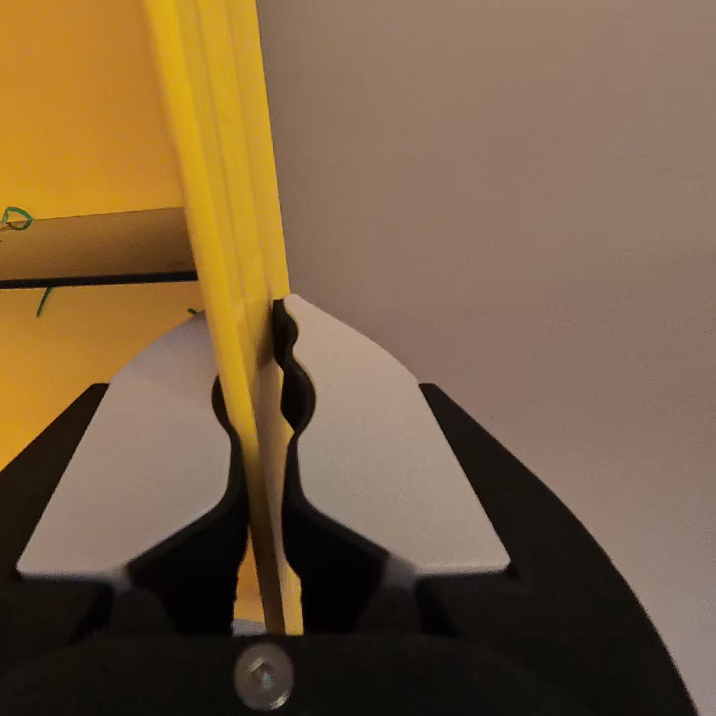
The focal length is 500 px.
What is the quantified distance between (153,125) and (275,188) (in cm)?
5.3

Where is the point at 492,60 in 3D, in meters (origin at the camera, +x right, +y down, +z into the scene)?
(0.043, -0.105, 0.178)

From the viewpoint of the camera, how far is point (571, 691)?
60 mm

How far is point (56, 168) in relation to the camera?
0.155 meters

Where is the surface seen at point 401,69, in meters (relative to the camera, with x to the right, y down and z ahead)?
(0.013, -0.105, 0.178)

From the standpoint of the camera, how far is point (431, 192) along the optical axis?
0.653 ft

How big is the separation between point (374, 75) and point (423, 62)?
0.017 m

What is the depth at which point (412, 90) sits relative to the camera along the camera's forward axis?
7.15 inches

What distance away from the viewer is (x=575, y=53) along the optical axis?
0.581 ft

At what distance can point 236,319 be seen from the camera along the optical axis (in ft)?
0.286

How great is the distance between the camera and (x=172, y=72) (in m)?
0.065

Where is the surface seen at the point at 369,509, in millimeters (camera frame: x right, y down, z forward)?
(0, 21, 74)

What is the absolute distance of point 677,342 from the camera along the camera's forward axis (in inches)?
8.94

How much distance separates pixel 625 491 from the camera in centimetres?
26.4
